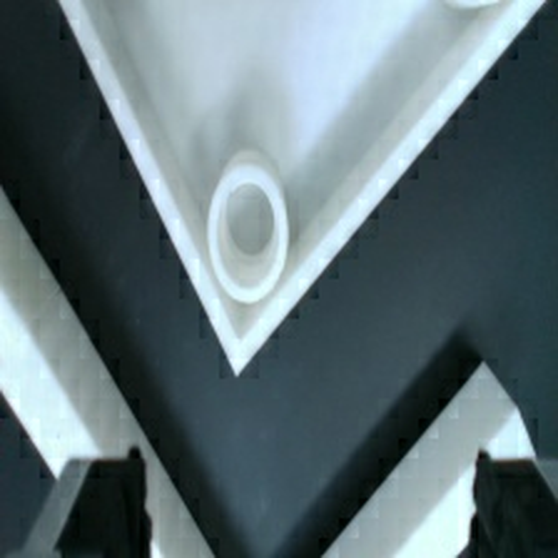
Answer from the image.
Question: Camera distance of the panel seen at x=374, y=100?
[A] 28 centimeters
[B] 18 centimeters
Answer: [B] 18 centimeters

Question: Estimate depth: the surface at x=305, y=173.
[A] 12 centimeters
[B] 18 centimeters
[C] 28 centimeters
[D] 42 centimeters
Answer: [B] 18 centimeters

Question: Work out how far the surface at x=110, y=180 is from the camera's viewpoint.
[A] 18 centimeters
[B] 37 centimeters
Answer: [A] 18 centimeters

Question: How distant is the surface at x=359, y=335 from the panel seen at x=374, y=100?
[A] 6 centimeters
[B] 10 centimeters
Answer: [A] 6 centimeters

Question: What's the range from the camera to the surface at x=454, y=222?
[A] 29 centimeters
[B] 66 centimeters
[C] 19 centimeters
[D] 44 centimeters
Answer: [C] 19 centimeters

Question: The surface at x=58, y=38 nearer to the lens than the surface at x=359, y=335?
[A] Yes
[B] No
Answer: [A] Yes

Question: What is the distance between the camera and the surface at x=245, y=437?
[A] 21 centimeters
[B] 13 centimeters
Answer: [A] 21 centimeters

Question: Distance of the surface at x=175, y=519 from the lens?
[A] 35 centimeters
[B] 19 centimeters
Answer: [B] 19 centimeters

